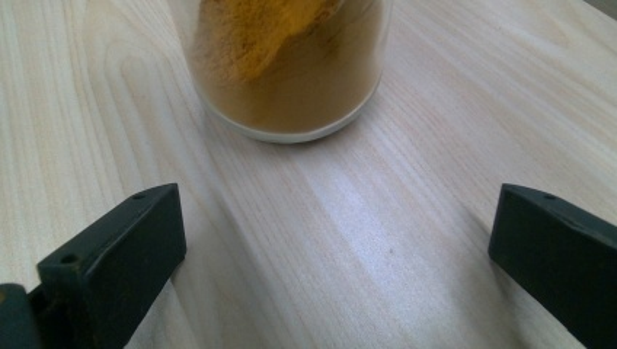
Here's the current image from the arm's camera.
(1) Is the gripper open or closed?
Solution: The gripper is open.
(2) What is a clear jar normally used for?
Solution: storing food or other goods
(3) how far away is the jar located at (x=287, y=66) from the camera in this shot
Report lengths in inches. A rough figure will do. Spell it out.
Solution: four inches
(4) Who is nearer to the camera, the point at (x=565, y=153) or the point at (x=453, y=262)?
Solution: the point at (x=453, y=262)
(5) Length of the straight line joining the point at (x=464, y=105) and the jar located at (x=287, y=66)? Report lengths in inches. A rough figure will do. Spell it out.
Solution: four inches
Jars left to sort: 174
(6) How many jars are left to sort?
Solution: There are 174 jars left to sort.
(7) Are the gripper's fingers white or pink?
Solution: Black
